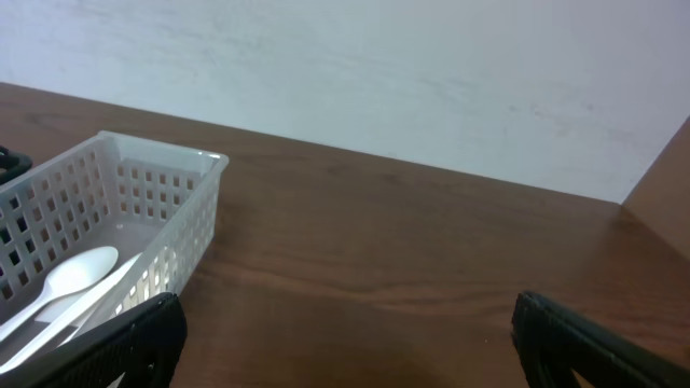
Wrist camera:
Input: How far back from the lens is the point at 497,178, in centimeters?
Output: 64.9 cm.
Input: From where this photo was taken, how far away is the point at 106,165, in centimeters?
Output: 32.3 cm.
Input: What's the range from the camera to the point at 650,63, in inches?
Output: 21.1 in.
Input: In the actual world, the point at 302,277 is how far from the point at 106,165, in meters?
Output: 0.212 m.
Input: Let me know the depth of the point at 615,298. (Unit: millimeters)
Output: 410 mm.
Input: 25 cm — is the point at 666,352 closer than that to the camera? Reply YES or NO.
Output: NO.
